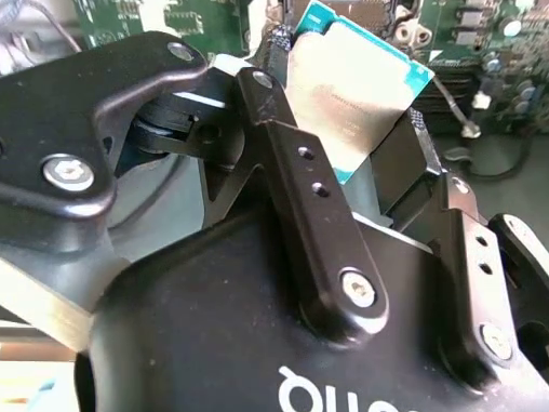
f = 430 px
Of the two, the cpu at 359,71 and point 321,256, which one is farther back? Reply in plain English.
Of the cpu at 359,71 and point 321,256, the more remote from the camera is the cpu at 359,71.
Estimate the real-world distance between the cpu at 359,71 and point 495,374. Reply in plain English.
The cpu at 359,71 and point 495,374 are 0.112 m apart.
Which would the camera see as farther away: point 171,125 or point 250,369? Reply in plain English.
Between point 171,125 and point 250,369, the more distant from the lens is point 171,125.
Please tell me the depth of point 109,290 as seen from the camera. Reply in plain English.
Relative to the camera, point 109,290 sits at a depth of 0.068 m.
